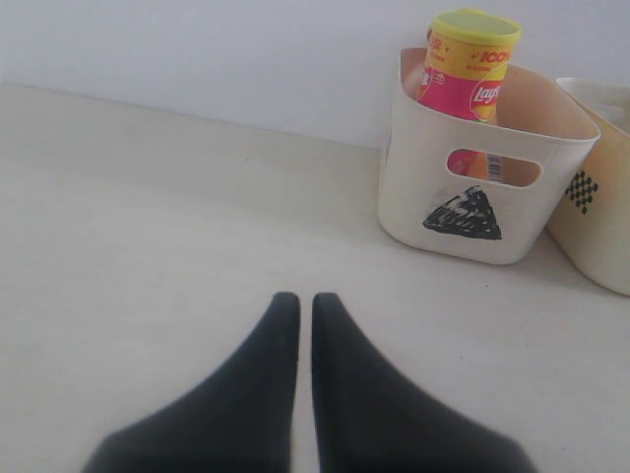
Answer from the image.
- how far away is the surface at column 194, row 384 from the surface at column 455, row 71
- about 12.1 in
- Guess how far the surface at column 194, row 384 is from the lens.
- about 12.6 in
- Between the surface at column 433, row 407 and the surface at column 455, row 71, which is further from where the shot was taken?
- the surface at column 455, row 71
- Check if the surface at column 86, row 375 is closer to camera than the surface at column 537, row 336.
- yes
